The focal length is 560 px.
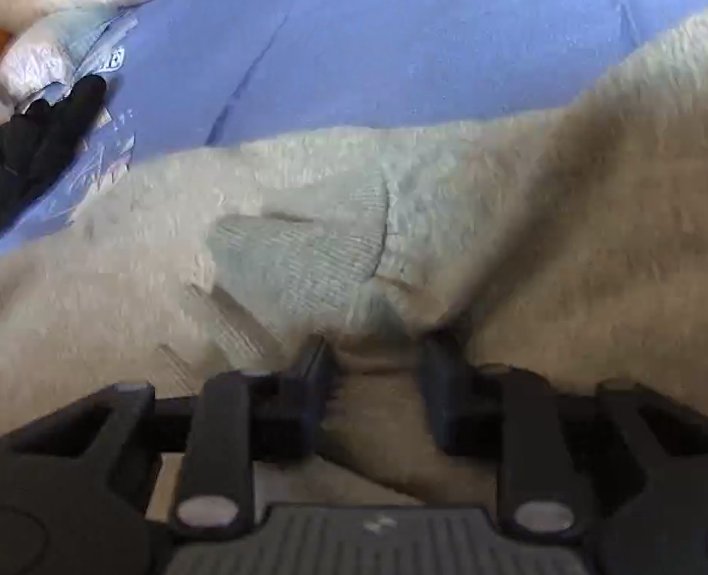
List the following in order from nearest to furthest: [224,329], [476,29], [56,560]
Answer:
[56,560]
[224,329]
[476,29]

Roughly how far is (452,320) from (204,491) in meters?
0.078

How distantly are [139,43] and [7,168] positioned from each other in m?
0.262

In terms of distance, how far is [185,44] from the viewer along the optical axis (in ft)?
1.675

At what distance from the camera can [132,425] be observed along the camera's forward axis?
7.9cm

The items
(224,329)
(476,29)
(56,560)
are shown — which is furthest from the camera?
(476,29)

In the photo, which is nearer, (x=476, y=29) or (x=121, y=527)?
(x=121, y=527)

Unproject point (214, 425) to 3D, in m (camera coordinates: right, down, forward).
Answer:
(-0.020, 0.021, 0.080)

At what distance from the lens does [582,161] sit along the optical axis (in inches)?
5.02

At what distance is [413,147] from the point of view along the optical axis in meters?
0.162

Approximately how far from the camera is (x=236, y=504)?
6.3cm

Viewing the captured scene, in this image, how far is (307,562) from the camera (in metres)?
0.055

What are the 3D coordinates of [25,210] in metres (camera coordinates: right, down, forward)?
(-0.334, -0.069, 0.504)

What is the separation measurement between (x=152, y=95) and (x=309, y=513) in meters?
0.470

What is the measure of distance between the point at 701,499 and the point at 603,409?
0.028m

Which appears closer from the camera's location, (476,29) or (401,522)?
(401,522)

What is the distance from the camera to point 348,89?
248mm

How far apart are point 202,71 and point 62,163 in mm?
220

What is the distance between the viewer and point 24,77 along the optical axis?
0.974 m

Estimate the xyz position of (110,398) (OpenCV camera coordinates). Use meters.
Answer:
(-0.040, 0.019, 0.086)

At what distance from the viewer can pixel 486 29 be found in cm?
21.2

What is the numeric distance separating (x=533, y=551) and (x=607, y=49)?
0.165m
